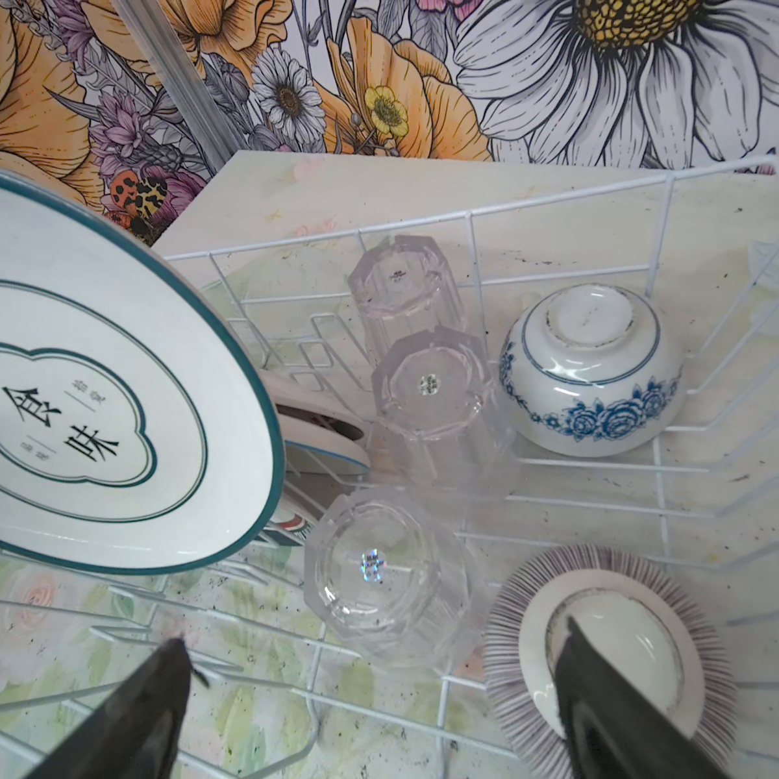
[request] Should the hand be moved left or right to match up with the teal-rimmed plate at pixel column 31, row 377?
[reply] Left.
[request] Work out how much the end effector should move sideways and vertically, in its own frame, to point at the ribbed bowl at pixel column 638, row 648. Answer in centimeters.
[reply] Right by 10.7 centimeters, then down by 6.7 centimeters.
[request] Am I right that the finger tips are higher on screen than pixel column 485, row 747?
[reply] Yes.
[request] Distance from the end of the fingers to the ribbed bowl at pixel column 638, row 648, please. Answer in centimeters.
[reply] 13.6 centimeters.
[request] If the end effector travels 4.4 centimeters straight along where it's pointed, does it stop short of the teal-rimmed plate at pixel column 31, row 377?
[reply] Yes.
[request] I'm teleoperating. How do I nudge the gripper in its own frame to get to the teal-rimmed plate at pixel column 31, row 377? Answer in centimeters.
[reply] Left by 13.0 centimeters, then up by 2.3 centimeters, then forward by 9.7 centimeters.
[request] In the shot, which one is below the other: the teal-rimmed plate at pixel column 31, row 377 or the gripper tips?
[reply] The gripper tips.
